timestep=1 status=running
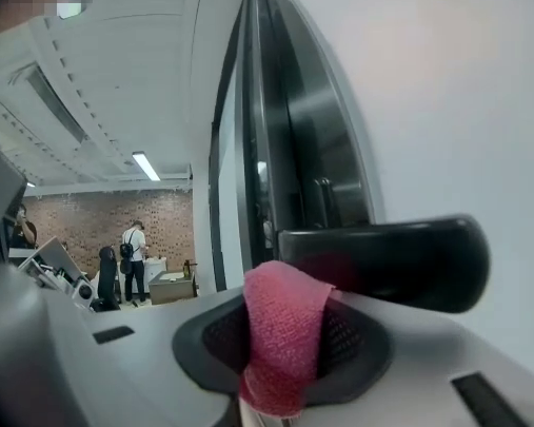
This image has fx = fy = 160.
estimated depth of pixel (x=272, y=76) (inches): 7
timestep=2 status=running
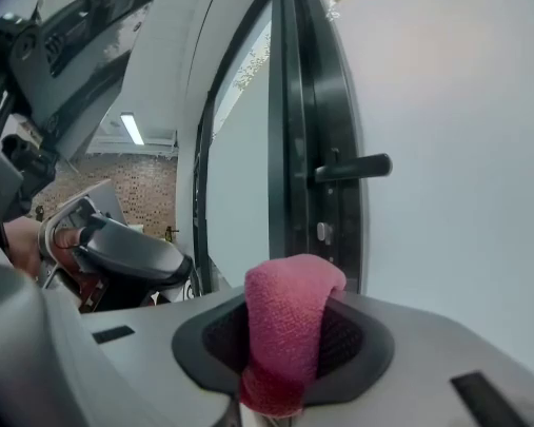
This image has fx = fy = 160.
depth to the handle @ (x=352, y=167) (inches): 6
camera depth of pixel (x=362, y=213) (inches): 8
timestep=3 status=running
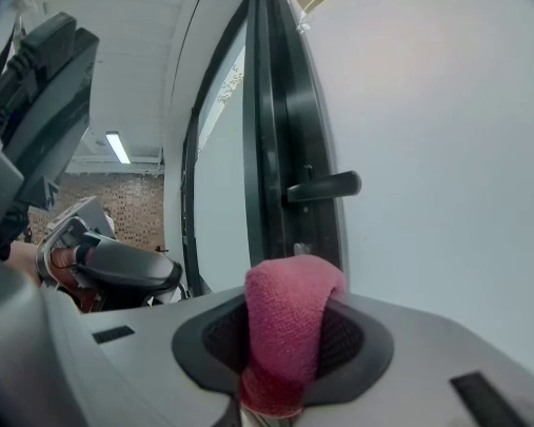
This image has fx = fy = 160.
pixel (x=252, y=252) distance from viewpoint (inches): 12
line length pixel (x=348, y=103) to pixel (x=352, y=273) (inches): 10
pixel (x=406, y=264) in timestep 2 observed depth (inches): 6
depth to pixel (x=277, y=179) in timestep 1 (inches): 6
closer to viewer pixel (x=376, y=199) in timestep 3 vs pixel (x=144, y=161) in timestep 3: pixel (x=376, y=199) in timestep 3
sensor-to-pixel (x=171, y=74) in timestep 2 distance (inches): 54
